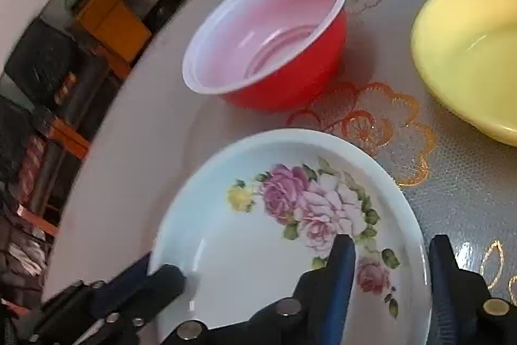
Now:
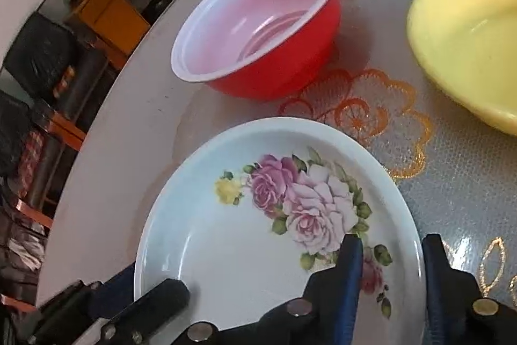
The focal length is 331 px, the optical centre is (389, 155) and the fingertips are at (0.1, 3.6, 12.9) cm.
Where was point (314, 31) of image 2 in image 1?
[322, 49]
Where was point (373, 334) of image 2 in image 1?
[381, 332]
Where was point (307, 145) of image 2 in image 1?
[317, 155]
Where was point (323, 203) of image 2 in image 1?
[333, 210]
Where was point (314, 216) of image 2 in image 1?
[325, 223]
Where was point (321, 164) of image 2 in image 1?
[331, 173]
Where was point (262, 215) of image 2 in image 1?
[274, 221]
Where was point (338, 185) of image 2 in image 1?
[347, 193]
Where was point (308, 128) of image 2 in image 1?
[318, 139]
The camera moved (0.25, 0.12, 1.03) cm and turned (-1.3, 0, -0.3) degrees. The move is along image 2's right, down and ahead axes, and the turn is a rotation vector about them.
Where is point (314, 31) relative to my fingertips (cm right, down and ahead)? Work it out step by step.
Same point in image 1: (322, 49)
Lens distortion: small
With the camera's turn undone = (322, 49) rotated by (1.3, 0, 0.3) degrees = (322, 40)
Shift in y = 40 - 31 = 9 px, too small to triangulate
Estimated depth: about 15.2 cm
Right of the camera: about -3.7 cm
Down from the camera: about -6.1 cm
From the fingertips = (right, down, depth) - fingertips = (-3.7, -6.1, 15.2) - (0.1, 3.6, 12.9) = (-3.8, -9.7, 2.3) cm
Would closing now pinch that exact spot? no
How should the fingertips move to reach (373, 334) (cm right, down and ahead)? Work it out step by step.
Same point in image 1: (381, 332)
Lens distortion: too large to triangulate
Estimated depth: about 11.0 cm
Right of the camera: about -0.6 cm
Down from the camera: about 6.6 cm
From the fingertips = (right, down, depth) - fingertips = (-0.6, 6.6, 11.0) - (0.1, 3.6, 12.9) = (-0.7, 3.0, -1.9) cm
Would closing now pinch that exact spot? no
